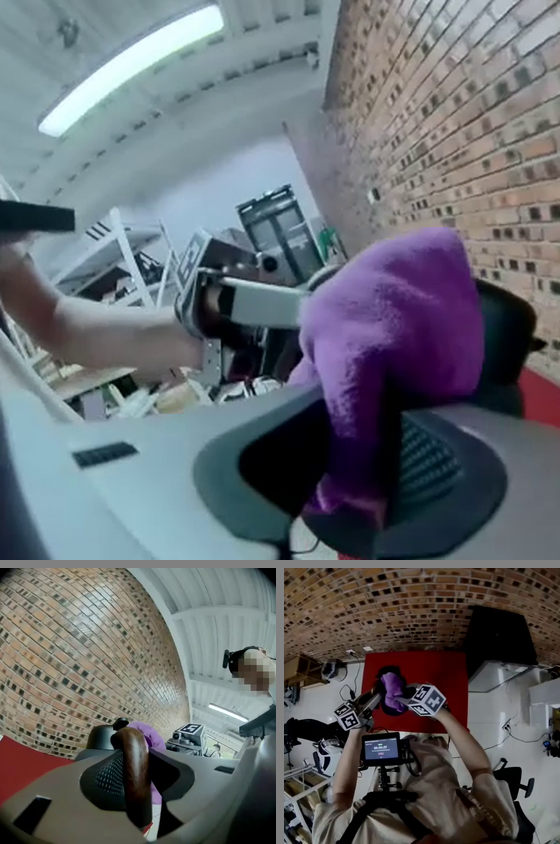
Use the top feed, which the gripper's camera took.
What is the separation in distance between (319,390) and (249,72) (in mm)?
2574

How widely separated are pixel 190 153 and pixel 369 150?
1.803m

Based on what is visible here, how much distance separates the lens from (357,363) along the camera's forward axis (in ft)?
0.278

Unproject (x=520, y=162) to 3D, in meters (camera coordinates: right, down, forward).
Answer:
(0.633, -0.326, 0.369)

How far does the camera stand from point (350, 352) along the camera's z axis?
8.7cm

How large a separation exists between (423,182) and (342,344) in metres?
1.184

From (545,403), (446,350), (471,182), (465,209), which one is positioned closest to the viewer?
(446,350)

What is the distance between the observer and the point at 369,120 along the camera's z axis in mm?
1208

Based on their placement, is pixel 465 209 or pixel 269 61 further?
pixel 269 61

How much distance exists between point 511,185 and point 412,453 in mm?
807

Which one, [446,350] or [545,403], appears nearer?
[446,350]

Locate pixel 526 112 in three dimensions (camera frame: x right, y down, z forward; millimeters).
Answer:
(573, -421, 278)

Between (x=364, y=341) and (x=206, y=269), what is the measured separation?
165 mm

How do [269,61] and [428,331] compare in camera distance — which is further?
[269,61]

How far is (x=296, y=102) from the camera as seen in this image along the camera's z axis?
189.1cm

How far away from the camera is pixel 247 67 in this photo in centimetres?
169.5

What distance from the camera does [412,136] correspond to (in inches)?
33.12

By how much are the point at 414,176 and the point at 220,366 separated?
48.56 inches

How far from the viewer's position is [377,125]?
1.134m

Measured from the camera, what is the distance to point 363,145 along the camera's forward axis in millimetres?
1493

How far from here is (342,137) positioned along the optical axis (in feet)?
6.070

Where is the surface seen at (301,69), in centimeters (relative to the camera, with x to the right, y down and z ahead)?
(5.8, -191.3, 170.0)

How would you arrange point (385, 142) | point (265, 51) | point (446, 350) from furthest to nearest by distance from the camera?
point (265, 51)
point (385, 142)
point (446, 350)
